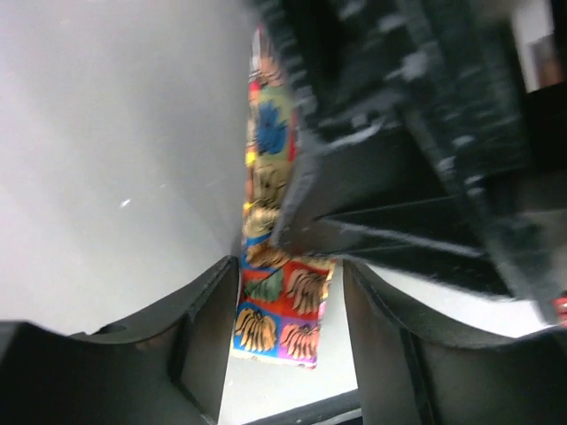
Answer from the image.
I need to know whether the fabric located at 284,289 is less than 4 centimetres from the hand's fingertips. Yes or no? yes
